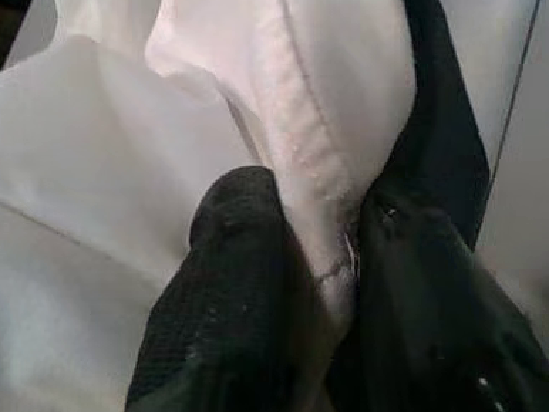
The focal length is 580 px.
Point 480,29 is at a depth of 10.0 cm.
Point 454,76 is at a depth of 10.3 cm.
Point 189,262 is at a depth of 7.0 cm.
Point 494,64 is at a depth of 9.9 cm.
